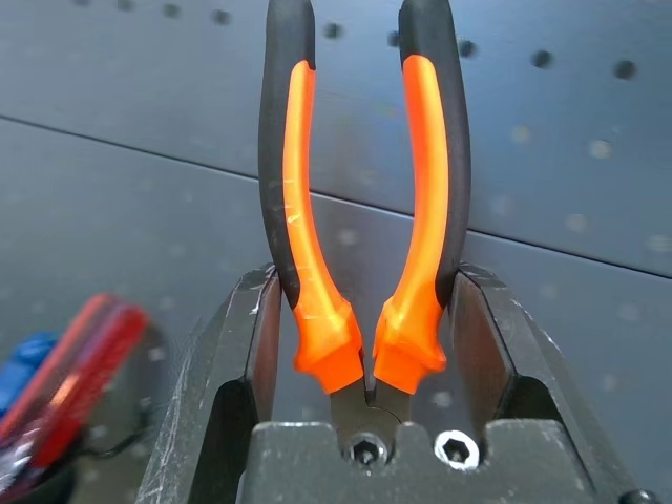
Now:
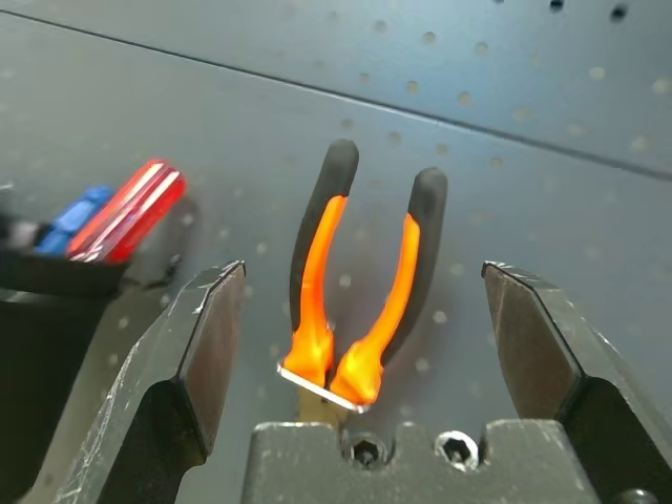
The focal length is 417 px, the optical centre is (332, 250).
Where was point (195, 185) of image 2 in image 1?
[160, 309]
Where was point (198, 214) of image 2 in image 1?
[167, 343]
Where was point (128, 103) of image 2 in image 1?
[67, 208]
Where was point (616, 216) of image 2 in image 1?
out of view
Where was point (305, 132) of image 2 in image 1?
hidden
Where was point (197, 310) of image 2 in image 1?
on the gripper
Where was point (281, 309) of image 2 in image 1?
hidden
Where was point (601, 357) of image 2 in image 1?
on the gripper
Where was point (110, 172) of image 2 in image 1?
[55, 294]
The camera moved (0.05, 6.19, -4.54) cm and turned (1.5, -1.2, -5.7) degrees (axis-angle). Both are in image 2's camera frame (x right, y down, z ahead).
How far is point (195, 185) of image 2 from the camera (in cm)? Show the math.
Same point in image 1: (160, 309)
Lens distortion: small
Corrected for the turn = (160, 309) rotated by (-1.5, 1.2, 5.7) degrees = (164, 303)
Parallax in y = 303 - 185 = 118 px
Pixels from centre = 303 - 250 = 53 px
Depth = (focal length · move down - pixels from centre · move ahead) / parallax = (417 · 6.19 - 53 · (-4.54)) / 118 = (2581.23 - (-240.62)) / 118 = 2821.85 / 118 = 23.9 cm
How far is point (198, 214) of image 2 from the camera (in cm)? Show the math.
Same point in image 1: (167, 343)
Lens distortion: small
Corrected for the turn = (167, 343) rotated by (-1.5, 1.2, 5.7) degrees = (167, 337)
Parallax in y = 337 - 214 = 123 px
Pixels from centre = 337 - 250 = 87 px
Depth = (focal length · move down - pixels from centre · move ahead) / parallax = (417 · 6.19 - 87 · (-4.54)) / 123 = (2581.23 - (-394.98)) / 123 = 2976.21 / 123 = 24.2 cm
